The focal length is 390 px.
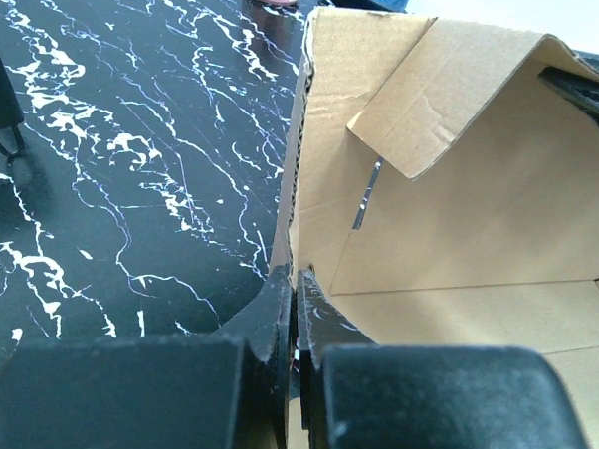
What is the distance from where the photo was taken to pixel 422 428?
3.2 cm

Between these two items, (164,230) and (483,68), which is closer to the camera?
(483,68)

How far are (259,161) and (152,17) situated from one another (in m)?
0.266

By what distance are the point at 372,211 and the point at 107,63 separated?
32.4cm

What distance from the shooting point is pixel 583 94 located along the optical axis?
0.143 m

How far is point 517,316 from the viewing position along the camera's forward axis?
0.968 feet

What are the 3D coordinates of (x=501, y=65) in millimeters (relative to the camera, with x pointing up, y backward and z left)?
(51, -122, -64)

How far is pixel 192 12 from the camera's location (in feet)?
1.623

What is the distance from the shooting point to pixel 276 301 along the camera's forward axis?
0.338 feet

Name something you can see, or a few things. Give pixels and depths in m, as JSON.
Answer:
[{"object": "paper box", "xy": [460, 235], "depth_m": 0.259}]

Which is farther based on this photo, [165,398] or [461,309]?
[461,309]

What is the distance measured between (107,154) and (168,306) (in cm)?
14.6

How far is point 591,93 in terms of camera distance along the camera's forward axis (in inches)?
5.56

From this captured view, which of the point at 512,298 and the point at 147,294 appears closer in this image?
the point at 147,294

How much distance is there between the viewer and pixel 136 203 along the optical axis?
287 mm

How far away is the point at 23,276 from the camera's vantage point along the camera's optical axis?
0.234 metres

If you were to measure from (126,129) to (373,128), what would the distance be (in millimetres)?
253

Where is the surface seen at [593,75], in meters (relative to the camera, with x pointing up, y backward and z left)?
(0.054, -0.138, -0.106)
